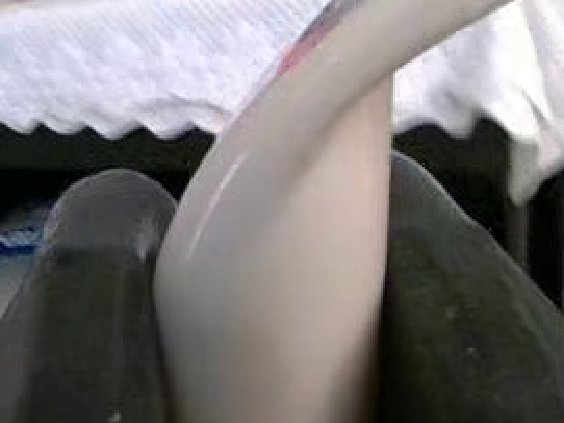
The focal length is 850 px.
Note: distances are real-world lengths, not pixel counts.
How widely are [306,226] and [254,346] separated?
11 mm

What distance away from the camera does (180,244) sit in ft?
0.22

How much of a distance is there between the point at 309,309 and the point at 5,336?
2.4 centimetres

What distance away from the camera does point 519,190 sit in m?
0.61

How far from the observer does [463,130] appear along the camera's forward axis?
23.63 inches

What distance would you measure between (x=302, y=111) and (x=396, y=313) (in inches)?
0.78

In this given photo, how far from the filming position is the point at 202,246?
65 mm

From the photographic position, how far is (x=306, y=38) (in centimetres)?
6.4

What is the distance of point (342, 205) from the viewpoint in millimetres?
64

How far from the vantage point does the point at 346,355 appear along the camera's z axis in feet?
0.23

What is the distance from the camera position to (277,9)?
637mm

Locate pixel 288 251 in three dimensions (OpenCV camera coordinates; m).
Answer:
(0.000, 0.003, 0.063)

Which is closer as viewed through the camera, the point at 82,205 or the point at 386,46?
the point at 386,46

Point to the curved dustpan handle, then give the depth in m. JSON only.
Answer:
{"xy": [271, 334], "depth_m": 0.065}

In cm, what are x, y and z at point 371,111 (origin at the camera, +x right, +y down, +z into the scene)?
(0.6, -0.7, 6.3)

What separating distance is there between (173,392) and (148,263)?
0.037 feet
